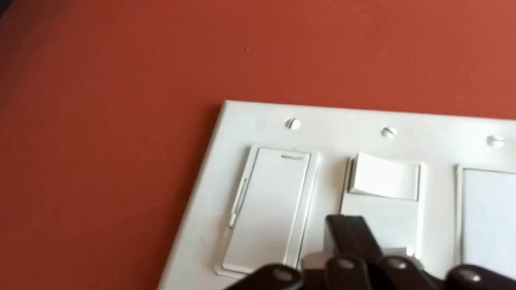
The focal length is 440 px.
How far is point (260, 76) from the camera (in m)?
0.231
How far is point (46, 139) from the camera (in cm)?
23.0
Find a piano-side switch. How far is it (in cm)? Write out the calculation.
Pixel: (267, 211)
Opposite edges: (233, 206), (305, 221)
Span in the image = sqrt((305 - 233)^2 + (221 - 206)^2) = 74 px
Physical span: about 3.1 cm
Distance = focal length * physical span / span in the image = 440 * 3.1 / 74 = 18.4 cm
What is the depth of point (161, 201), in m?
0.204
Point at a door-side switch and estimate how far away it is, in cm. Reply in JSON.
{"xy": [503, 223], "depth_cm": 16.2}
